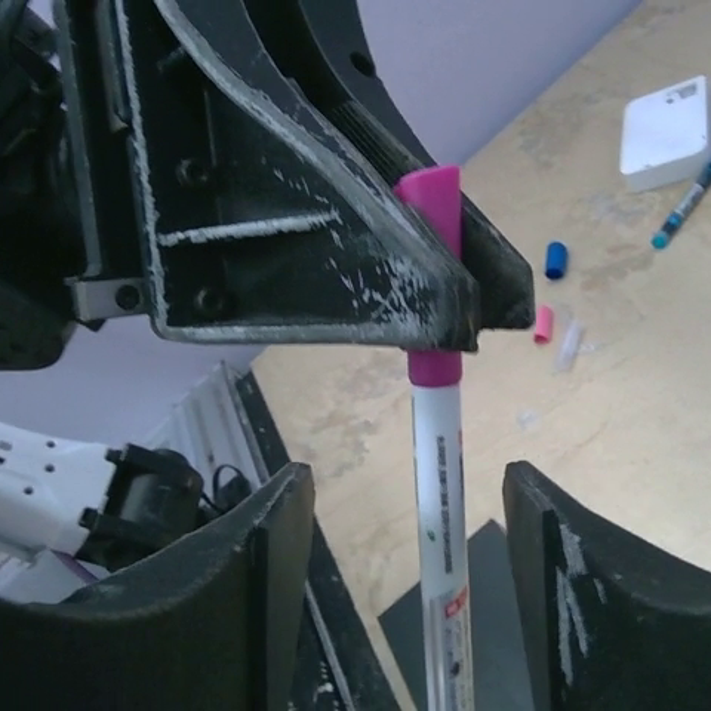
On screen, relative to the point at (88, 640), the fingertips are higher.
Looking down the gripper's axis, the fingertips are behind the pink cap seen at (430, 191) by 2.1 cm.
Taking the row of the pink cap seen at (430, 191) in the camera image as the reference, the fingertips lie below it.
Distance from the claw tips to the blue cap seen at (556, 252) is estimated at 42.2 cm.
